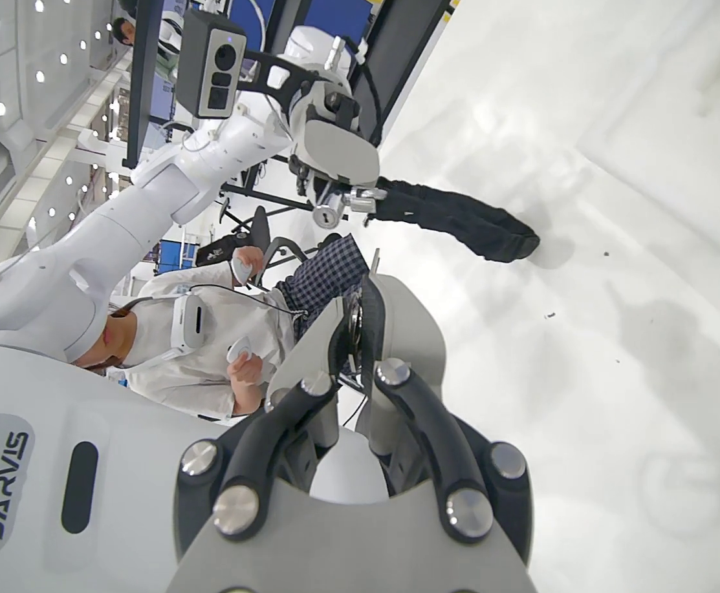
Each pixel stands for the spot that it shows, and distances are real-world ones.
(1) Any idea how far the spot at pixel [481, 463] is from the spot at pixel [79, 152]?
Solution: around 670.7 cm
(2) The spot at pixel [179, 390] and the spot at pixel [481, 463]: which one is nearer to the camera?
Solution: the spot at pixel [481, 463]
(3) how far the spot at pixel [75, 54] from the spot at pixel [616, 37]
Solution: around 708.3 cm
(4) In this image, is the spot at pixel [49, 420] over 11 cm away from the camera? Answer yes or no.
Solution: yes
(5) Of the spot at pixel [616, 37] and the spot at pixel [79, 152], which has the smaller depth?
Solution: the spot at pixel [616, 37]
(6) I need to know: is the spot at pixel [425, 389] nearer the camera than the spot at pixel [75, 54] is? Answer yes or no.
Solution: yes
